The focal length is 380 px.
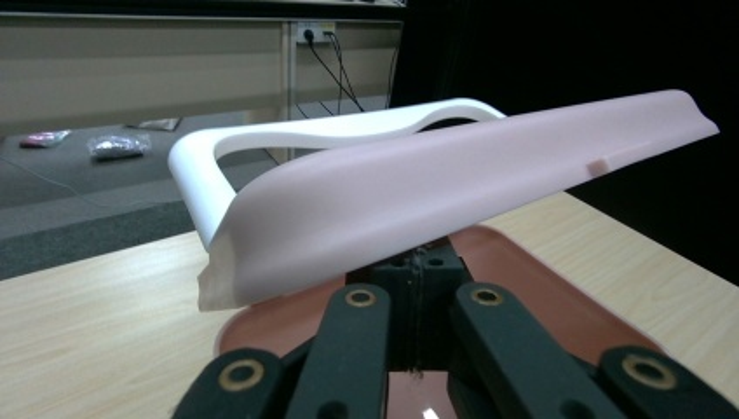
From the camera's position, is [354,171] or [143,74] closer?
[354,171]

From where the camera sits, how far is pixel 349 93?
5.666 ft

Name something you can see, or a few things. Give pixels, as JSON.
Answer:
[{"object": "raised lid", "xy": [454, 191]}]

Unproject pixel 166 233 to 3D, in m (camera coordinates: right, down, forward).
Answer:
(-0.735, 0.083, 1.365)

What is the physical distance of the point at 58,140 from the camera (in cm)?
180.7

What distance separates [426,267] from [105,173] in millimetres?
1945

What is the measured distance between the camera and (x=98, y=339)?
0.317 m

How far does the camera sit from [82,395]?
27.9 centimetres

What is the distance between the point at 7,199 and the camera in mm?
1411

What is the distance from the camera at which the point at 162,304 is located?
35.4 centimetres

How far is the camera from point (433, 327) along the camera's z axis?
8.2 centimetres

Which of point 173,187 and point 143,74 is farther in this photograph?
point 173,187

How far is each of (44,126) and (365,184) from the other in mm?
1569

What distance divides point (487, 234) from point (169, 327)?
11.25 inches

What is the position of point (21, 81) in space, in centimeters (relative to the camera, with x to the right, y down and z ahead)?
(-104.0, -38.5, 112.5)

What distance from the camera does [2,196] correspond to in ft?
4.679

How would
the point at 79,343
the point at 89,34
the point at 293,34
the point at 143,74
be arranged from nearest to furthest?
the point at 79,343
the point at 89,34
the point at 143,74
the point at 293,34

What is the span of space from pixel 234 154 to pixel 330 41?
74.3 cm
